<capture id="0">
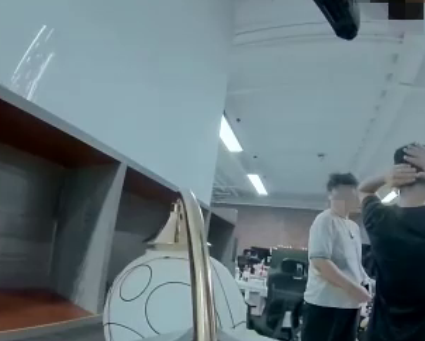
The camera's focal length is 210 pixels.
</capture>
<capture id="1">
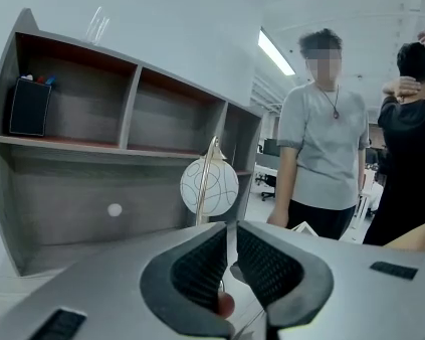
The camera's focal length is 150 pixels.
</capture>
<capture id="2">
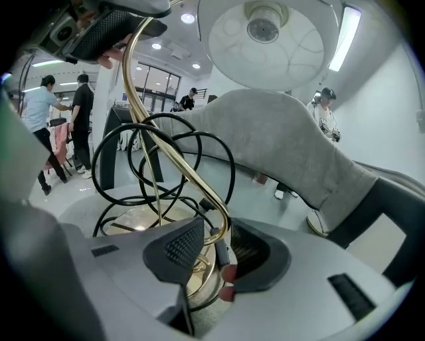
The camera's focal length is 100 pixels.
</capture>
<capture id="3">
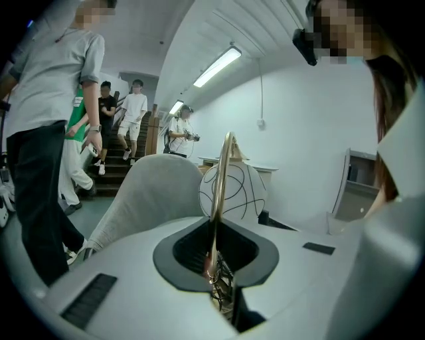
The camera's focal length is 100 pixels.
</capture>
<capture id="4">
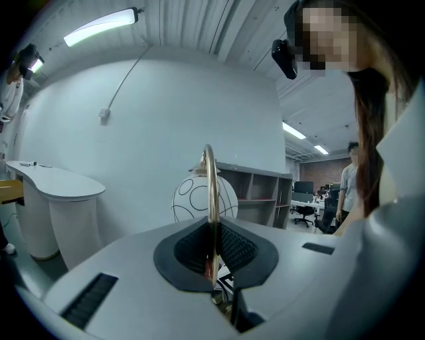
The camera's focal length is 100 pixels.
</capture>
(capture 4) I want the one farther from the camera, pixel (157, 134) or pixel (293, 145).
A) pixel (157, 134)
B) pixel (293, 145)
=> B
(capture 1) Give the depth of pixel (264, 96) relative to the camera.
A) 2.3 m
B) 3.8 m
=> B
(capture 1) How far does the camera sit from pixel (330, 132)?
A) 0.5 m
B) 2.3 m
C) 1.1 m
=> A
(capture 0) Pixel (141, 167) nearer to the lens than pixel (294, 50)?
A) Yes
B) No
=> A
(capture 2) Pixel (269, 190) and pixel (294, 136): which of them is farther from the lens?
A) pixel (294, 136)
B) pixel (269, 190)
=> B
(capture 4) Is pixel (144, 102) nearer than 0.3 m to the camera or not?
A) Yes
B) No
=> B
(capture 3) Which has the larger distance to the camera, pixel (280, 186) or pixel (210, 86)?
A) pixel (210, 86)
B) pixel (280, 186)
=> A
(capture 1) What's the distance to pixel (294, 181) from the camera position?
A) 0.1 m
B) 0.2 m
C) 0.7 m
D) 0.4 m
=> C
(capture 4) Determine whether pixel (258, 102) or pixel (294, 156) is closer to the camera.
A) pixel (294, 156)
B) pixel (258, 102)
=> B
